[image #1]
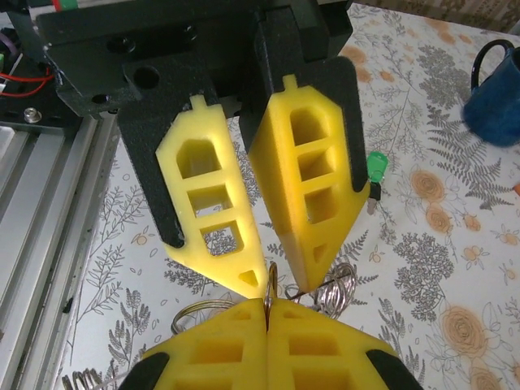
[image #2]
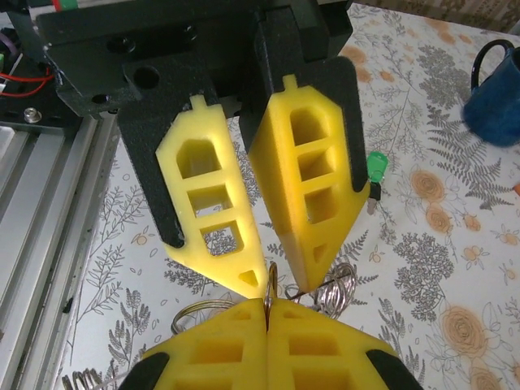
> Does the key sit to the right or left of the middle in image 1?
right
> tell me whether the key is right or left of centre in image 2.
right
